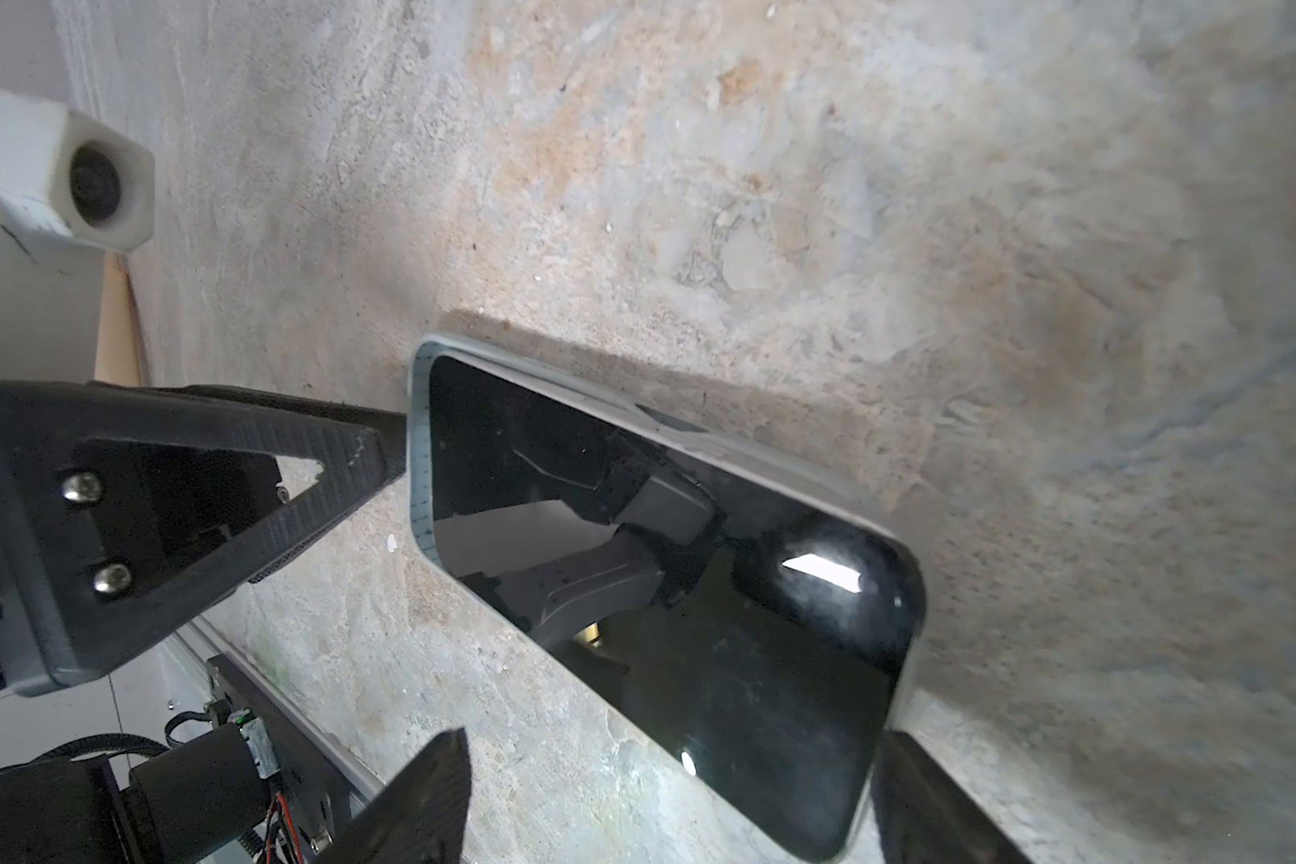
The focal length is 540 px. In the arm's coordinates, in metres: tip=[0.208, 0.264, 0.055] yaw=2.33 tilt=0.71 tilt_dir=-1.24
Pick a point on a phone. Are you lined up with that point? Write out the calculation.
Phone: at (695, 568)
Where the gripper would land if lowered straight down: (736, 685)
Error right in the picture ≈ -0.010 m
Error up in the picture ≈ 0.022 m
Picture right, in the arm's axes = (cos(yaw), sin(yaw)) = (cos(2.33), sin(2.33)) = (-0.688, 0.725)
Picture up, in the arm's axes = (-sin(yaw), cos(yaw)) = (-0.725, -0.688)
Move = error right · picture right + error up · picture up = -0.010 · (-0.688, 0.725) + 0.022 · (-0.725, -0.688) = (-0.009, -0.022) m
New position = tip + move = (0.208, 0.264) + (-0.009, -0.022) = (0.199, 0.242) m
Length of the move = √((-0.009)² + (-0.022)²) = 0.024 m
Lined up (within 0.02 m)? 0.024 ≥ 0.02, so no
